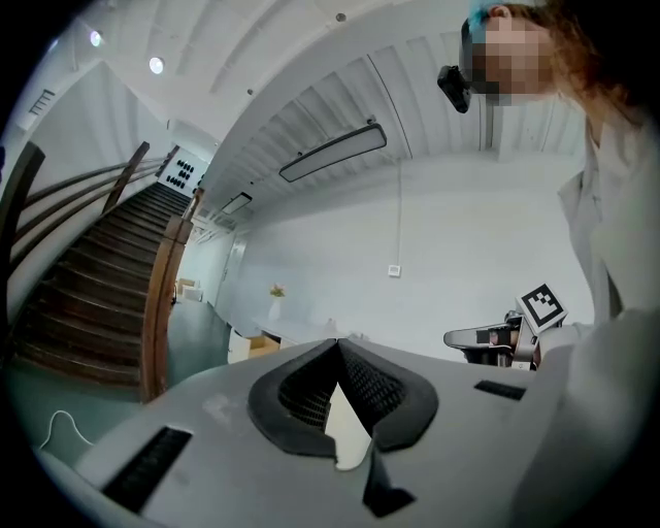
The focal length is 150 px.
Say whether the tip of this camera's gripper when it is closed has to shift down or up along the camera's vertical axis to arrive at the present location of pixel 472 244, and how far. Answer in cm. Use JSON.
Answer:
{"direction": "up", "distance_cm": 18.1}

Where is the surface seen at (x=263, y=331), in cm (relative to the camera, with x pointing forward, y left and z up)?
(117.4, 57.5, -57.6)

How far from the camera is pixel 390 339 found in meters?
1.047

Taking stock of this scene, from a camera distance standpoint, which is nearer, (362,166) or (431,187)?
(431,187)

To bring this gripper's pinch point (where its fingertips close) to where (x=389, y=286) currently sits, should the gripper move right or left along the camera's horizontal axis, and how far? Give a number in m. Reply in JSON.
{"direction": "right", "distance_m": 0.440}

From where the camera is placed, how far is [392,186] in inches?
56.35

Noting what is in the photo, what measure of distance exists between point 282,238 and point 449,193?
83.30 inches

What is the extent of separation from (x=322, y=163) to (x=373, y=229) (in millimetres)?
800

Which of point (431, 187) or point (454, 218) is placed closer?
point (454, 218)

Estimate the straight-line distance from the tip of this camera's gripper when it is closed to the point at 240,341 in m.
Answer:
1.008

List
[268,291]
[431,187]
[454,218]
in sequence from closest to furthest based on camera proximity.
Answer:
1. [454,218]
2. [431,187]
3. [268,291]

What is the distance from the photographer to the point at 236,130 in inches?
44.15

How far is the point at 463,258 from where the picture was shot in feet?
3.011

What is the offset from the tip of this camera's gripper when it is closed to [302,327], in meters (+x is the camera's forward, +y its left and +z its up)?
(1.103, 0.253, -0.481)

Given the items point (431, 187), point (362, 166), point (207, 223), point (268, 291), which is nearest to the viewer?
point (431, 187)

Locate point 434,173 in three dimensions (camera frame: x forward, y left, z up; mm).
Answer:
(1200, -965, 841)

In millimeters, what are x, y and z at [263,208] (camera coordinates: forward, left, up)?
(3057, 1466, 1145)

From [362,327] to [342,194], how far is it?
148.8cm

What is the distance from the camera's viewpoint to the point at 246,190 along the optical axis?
252.0 centimetres

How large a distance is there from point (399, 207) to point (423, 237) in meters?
0.376

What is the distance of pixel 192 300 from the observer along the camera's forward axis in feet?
11.357

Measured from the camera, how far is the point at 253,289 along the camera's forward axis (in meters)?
2.334

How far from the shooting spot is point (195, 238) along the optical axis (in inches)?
193.87

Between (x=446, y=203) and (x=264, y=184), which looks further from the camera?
(x=264, y=184)

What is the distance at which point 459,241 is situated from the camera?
96.0cm

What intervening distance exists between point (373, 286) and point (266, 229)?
2.224 meters

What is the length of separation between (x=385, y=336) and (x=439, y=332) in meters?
0.392
